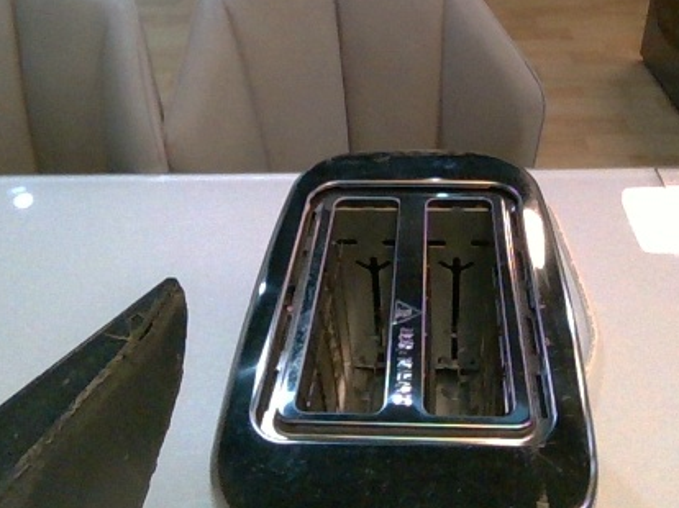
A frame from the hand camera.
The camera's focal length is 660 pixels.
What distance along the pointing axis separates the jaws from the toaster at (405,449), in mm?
Approx. 79 mm.
